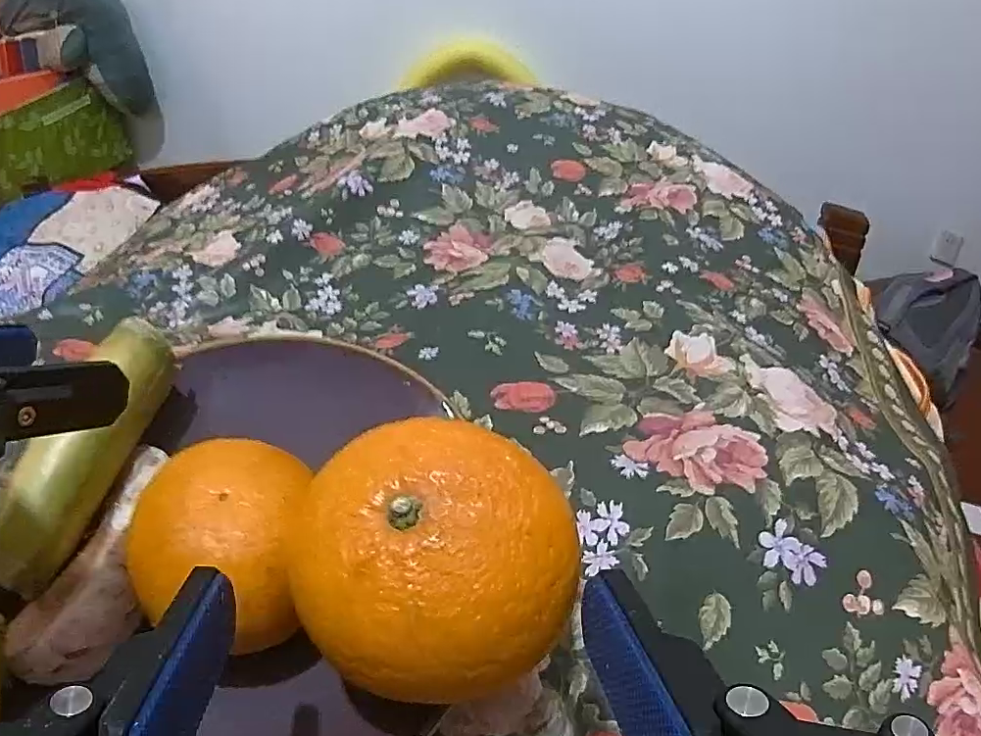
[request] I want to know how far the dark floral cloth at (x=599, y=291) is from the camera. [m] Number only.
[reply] 0.331
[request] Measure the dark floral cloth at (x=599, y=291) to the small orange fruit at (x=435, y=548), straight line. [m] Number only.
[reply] 0.260
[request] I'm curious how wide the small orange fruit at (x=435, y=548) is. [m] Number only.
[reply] 0.061
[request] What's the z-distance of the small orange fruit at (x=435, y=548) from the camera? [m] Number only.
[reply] 0.116
